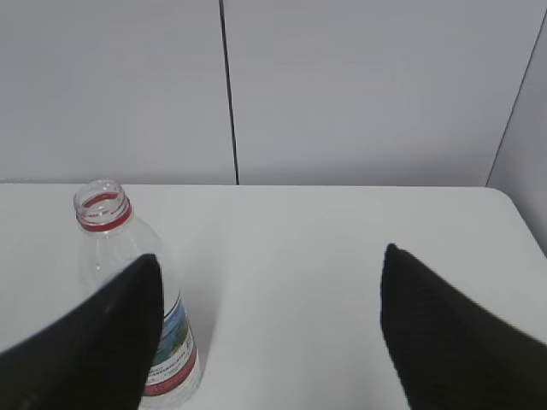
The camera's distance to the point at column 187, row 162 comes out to 25.2 inches.
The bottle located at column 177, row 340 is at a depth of 12.6 inches.
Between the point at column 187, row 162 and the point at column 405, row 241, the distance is 13.2 inches.
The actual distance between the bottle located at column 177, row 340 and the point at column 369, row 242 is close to 11.1 inches.
